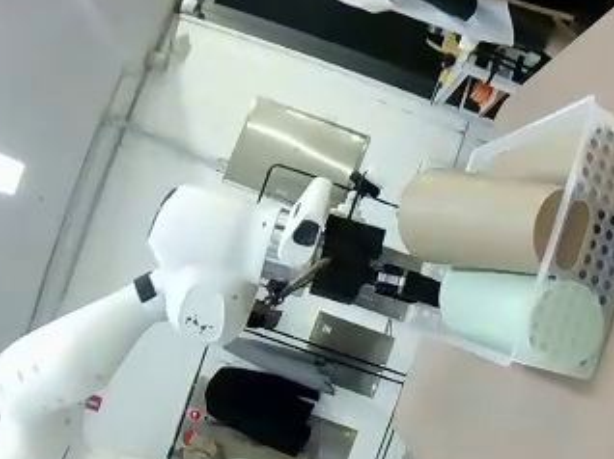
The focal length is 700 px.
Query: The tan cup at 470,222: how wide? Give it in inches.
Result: 2.8in.
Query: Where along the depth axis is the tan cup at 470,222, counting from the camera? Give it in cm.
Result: 52.7cm.
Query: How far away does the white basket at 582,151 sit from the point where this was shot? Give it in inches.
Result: 18.6in.
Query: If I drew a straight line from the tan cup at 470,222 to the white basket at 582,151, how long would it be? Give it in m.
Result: 0.102m.
